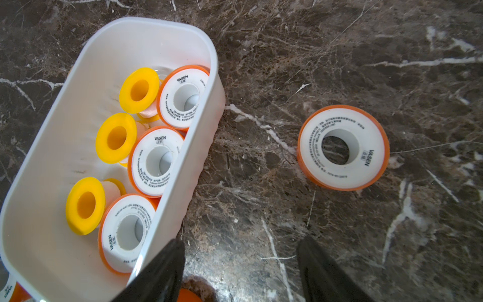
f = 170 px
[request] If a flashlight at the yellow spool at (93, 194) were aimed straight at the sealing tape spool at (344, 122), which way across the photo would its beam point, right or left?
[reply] right
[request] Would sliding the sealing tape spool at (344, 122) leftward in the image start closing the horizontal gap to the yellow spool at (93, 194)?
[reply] yes
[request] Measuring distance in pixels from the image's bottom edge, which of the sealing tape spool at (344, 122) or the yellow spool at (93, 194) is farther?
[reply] the sealing tape spool
